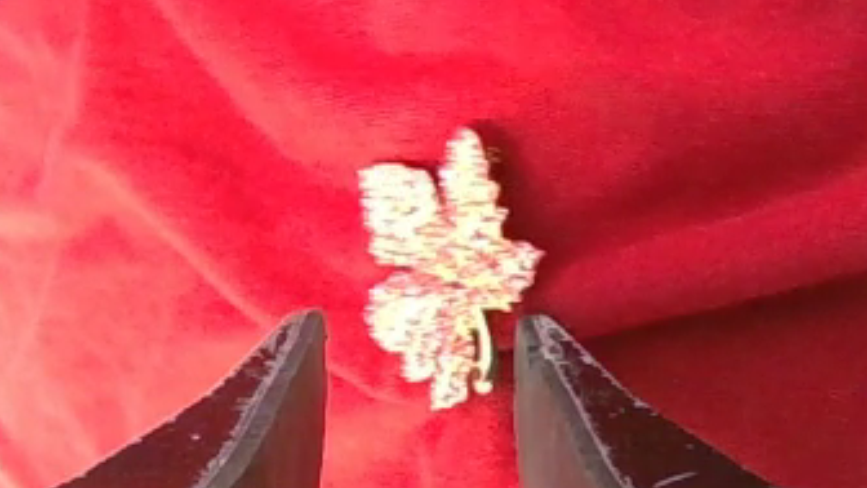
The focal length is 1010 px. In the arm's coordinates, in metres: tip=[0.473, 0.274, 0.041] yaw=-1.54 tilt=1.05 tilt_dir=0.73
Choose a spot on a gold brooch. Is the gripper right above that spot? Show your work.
Gold brooch: pixel (434, 231)
Going straight down, the gripper lands at: (466, 320)
Offset right in the image ≈ -0.007 m
Offset up in the image ≈ 0.013 m
Image right, in the arm's axes = (cos(yaw), sin(yaw)) = (cos(-1.54), sin(-1.54)) = (0.031, -1.000)
Image up, in the arm's axes = (-sin(yaw), cos(yaw)) = (1.000, 0.031)
Move = offset right · image right + offset up · image up = -0.007 · (0.031, -1.000) + 0.013 · (1.000, 0.031) = (0.013, 0.007) m
Goal = tip + move = (0.473, 0.274) + (0.013, 0.007) = (0.486, 0.281) m
Length of the move = √(0.013² + 0.007²) = 0.015 m
Lined up (within 0.02 m)? 0.015 < 0.02, so yes
